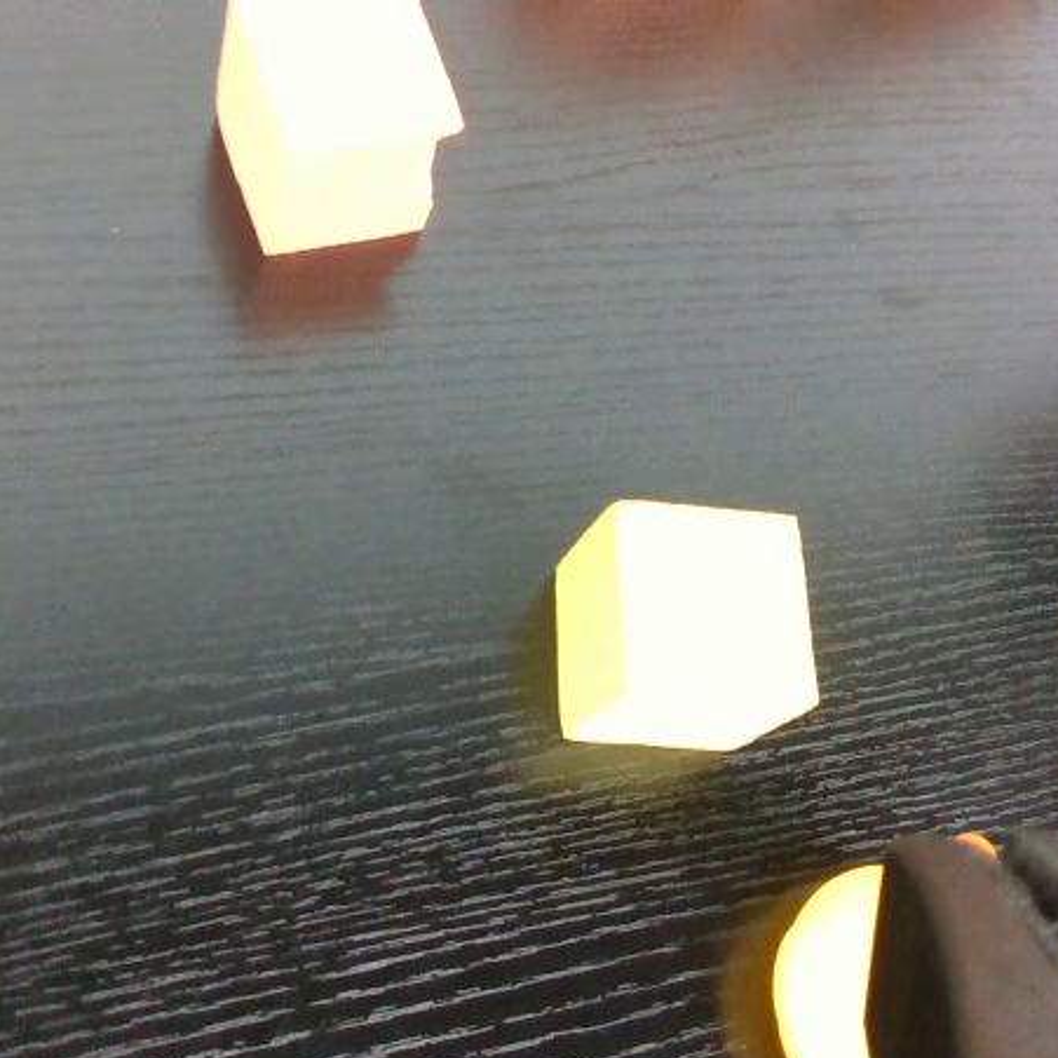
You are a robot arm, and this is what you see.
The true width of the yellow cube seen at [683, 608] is 49 mm.
